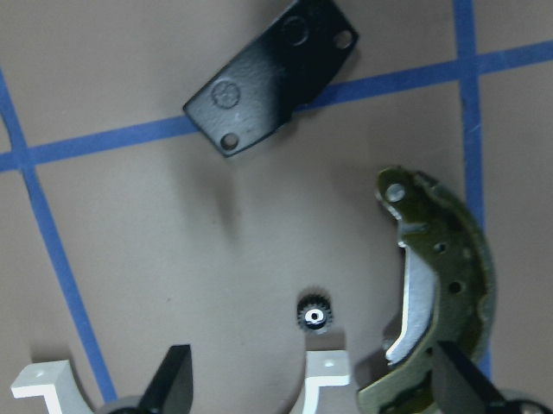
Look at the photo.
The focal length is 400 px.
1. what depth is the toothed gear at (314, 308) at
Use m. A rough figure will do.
About 0.23 m.
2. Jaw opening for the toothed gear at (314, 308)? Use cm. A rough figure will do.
About 2 cm.
